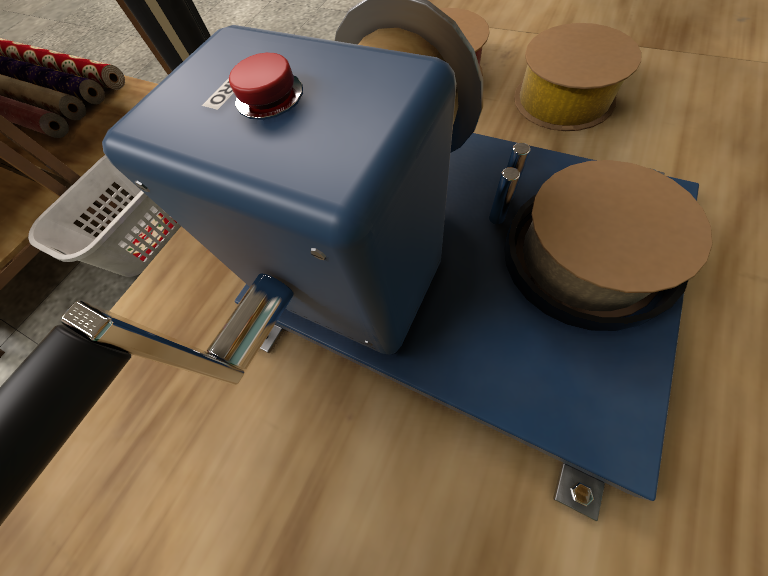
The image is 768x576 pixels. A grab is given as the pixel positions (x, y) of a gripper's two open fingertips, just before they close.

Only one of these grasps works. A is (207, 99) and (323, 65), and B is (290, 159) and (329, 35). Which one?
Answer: A

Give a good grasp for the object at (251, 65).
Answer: [[209, 114], [324, 70]]

